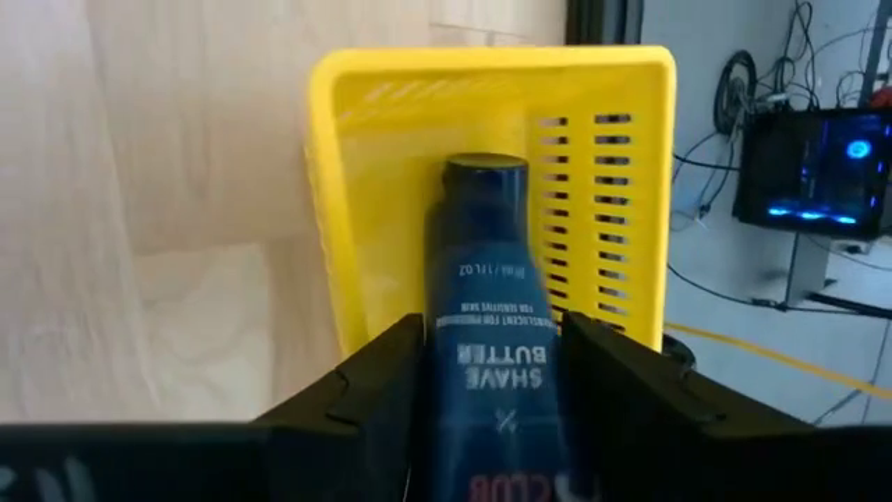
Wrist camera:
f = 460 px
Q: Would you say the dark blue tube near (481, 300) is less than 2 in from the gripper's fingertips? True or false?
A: True
